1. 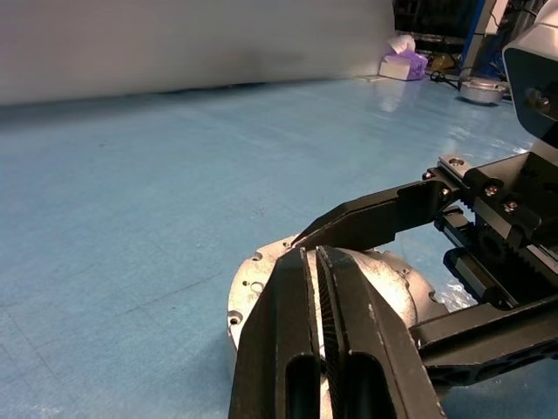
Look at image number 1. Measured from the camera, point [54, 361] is 0.151 m away.
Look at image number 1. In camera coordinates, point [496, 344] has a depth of 0.096 m.
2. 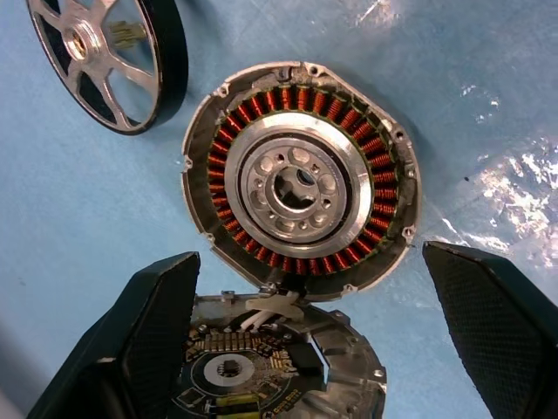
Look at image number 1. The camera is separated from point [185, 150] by 0.361 m.
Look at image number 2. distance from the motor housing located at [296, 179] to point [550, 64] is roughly 0.093 m
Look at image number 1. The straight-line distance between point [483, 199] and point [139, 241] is 0.199 m.
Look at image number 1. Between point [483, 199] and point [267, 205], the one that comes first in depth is point [483, 199].
